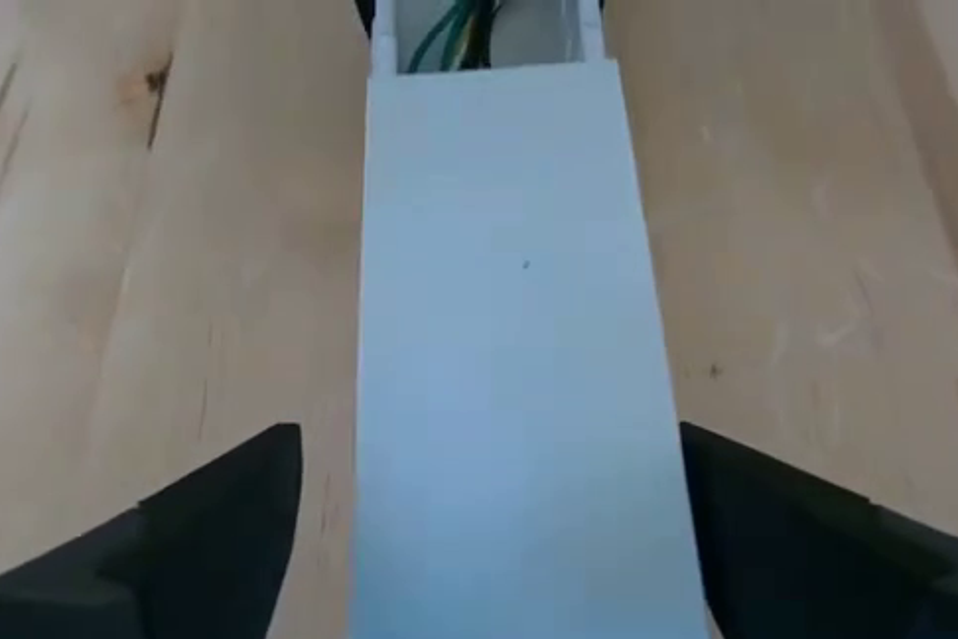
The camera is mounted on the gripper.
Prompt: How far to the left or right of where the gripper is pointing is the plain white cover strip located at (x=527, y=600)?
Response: right: 3 millimeters

